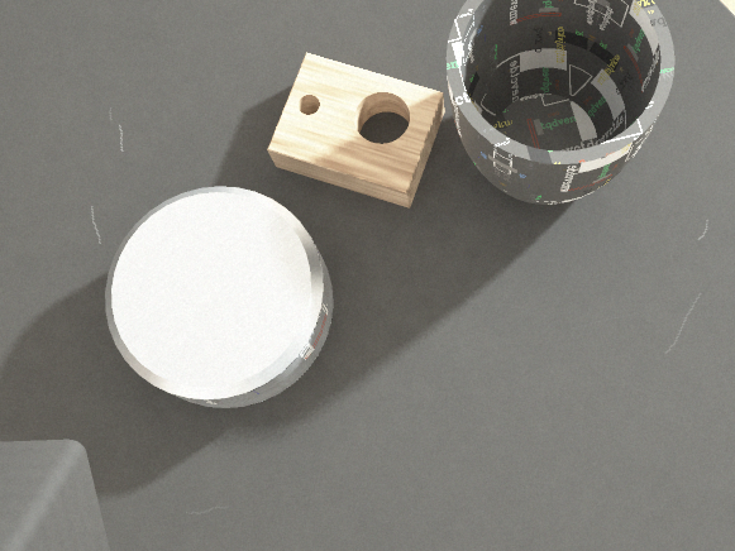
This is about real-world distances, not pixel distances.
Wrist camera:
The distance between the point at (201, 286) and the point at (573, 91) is 176 millimeters.
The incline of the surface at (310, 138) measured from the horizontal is 0°.
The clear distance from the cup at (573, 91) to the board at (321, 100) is 11 millimeters.
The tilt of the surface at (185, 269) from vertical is 90°.
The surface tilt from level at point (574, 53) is 78°.
